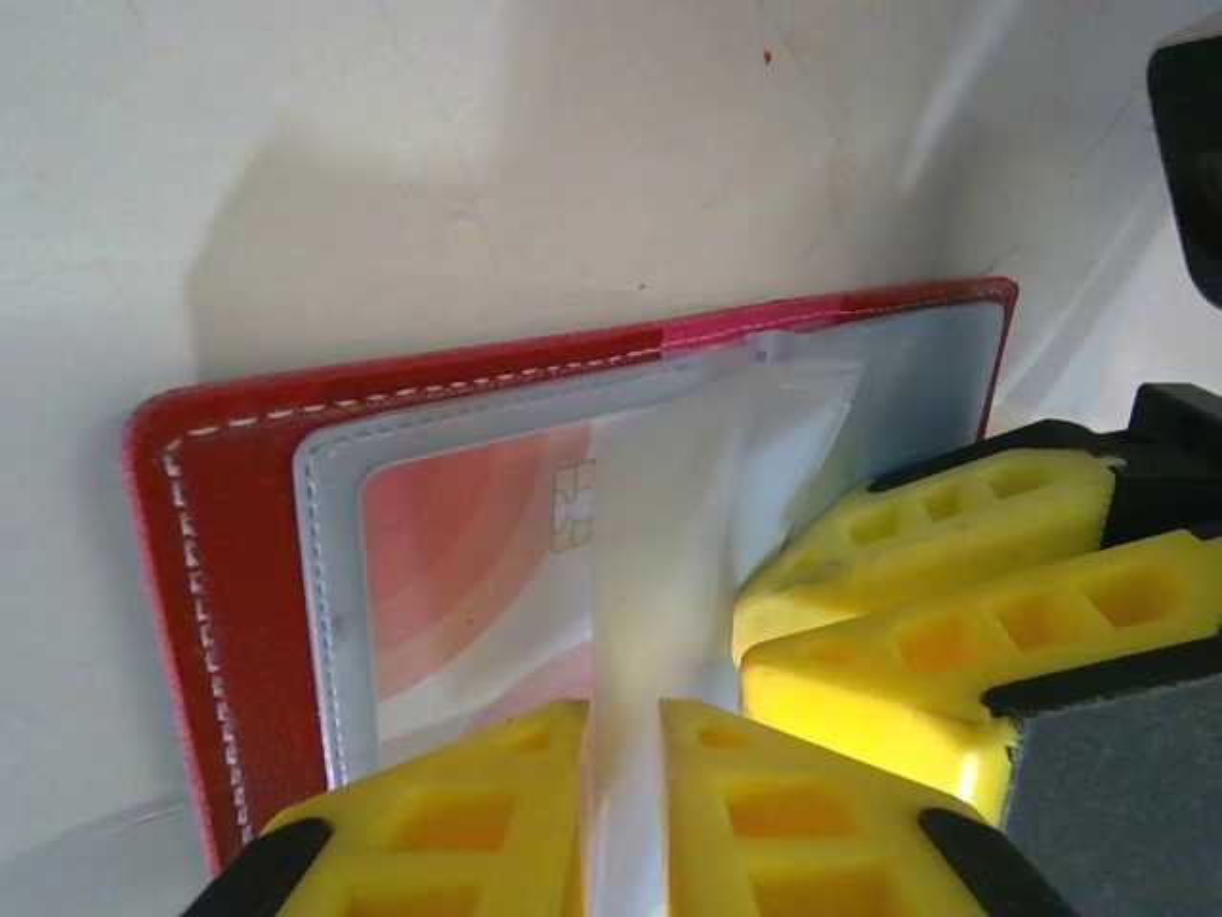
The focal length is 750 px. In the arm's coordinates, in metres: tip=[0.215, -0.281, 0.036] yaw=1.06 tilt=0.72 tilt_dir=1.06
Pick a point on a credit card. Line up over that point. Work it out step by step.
Credit card: pixel (459, 574)
Going straight down, the gripper lands at: (563, 684)
Gap right in the image ≈ -0.013 m
Gap up in the image ≈ 0.024 m
Image right, in the arm's axes = (cos(yaw), sin(yaw)) = (cos(1.06), sin(1.06)) = (0.489, 0.872)
Image up, in the arm's axes = (-sin(yaw), cos(yaw)) = (-0.872, 0.489)
Move = gap right × image right + gap up × image up = -0.013 × (0.489, 0.872) + 0.024 × (-0.872, 0.489) = (-0.027, 0.000) m
New position = tip + move = (0.215, -0.281) + (-0.027, 0.000) = (0.188, -0.281) m
Distance to move = √((-0.027)² + 0.000²) = 0.027 m
Lined up before the move (within 0.02 m)? 0.027 ≥ 0.02, so no
